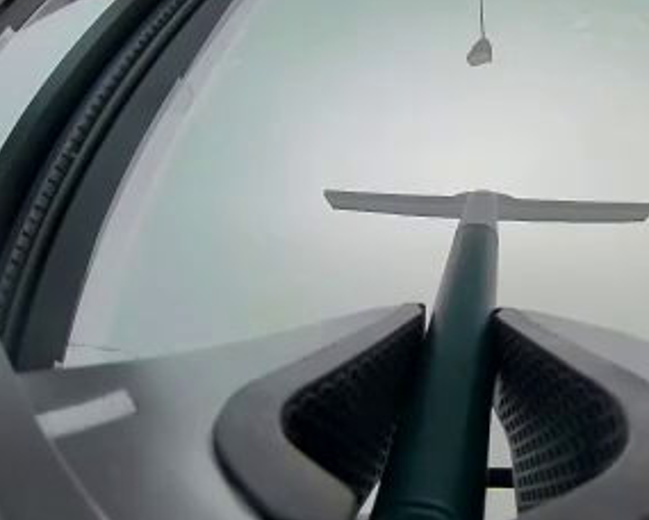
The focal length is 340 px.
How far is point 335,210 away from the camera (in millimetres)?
288

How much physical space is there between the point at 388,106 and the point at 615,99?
0.222 meters

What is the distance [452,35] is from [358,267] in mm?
271

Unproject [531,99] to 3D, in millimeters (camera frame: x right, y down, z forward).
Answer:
(179, -139, 246)

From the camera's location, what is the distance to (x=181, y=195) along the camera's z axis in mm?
365

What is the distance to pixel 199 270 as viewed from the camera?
32.4 cm

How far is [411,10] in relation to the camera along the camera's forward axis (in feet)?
1.132

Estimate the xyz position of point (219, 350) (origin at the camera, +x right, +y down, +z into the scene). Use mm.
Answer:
(-71, 61, 256)

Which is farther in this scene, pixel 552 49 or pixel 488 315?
pixel 552 49

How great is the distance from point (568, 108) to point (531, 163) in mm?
72

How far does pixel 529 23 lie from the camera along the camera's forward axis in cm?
27.2

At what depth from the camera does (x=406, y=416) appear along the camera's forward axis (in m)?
0.094

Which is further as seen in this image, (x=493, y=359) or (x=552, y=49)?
(x=552, y=49)

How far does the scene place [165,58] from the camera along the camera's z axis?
1.341ft

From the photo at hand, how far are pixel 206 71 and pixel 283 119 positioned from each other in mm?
174

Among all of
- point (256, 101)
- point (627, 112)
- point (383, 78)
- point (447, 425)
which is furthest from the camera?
point (256, 101)

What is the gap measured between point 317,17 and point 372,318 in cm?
44.3

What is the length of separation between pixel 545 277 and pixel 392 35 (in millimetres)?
313

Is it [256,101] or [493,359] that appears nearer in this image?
[493,359]

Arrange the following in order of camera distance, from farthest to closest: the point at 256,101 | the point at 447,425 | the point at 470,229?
the point at 256,101 → the point at 470,229 → the point at 447,425

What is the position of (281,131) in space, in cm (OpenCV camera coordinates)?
(-4.8, -12.3, 34.4)

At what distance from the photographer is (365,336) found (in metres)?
0.099

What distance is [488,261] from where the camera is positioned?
11.8cm
